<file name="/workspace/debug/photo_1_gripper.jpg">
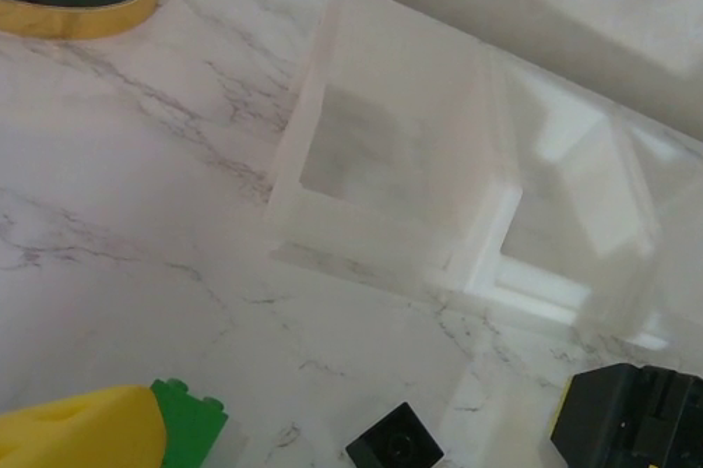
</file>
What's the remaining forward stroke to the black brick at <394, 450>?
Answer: Roughly 4.1in
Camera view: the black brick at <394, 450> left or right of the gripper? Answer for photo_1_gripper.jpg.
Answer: Left
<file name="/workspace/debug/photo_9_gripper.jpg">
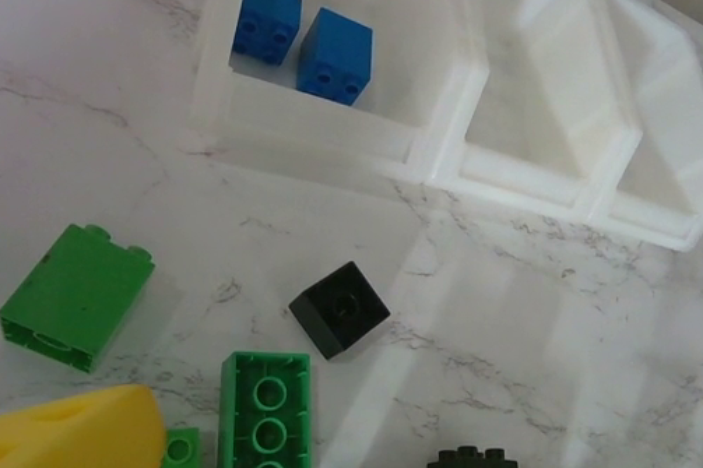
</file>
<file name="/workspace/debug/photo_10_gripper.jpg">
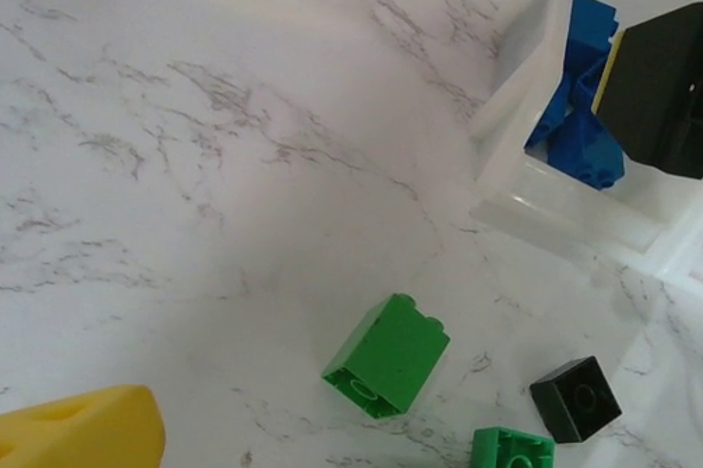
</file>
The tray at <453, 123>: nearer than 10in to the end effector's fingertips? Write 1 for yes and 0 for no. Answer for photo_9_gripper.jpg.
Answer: 1
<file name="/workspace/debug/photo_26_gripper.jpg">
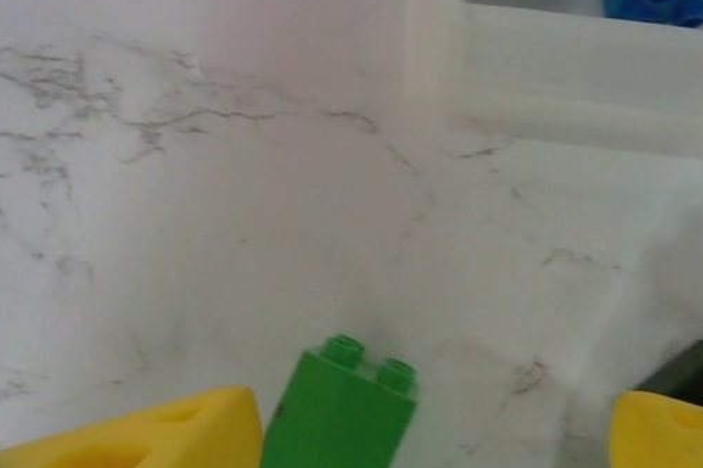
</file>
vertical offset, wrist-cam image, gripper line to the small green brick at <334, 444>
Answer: Down by 1.4in
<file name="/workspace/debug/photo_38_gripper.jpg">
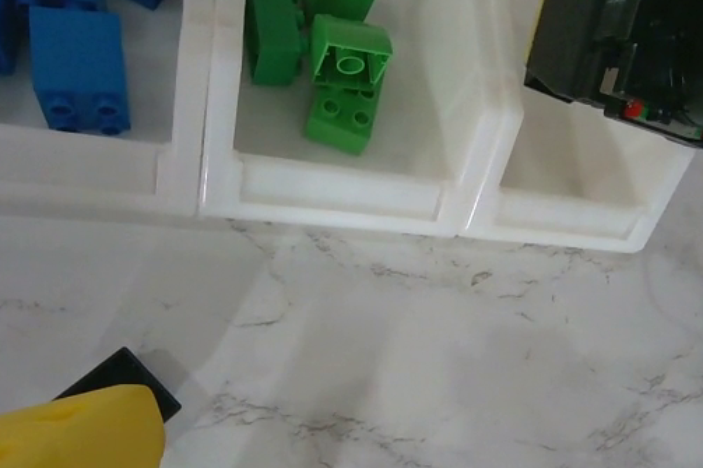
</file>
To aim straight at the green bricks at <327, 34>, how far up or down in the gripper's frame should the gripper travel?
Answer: Up by 1.4in
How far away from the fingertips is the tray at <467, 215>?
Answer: Roughly 7.0in
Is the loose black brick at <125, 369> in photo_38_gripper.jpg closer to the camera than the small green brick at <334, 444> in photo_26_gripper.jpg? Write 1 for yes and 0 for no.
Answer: 0
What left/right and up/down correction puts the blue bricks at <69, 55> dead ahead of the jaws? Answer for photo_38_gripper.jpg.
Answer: Left by 5.8in and up by 1.3in
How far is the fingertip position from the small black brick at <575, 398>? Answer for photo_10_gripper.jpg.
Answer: Roughly 7.3in
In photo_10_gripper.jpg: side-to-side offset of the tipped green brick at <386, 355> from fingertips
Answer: Left by 0.8in
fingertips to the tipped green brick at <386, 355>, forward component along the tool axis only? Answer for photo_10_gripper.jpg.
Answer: Roughly 3.9in
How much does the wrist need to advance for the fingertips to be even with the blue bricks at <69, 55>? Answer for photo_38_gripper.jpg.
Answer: Roughly 6.1in
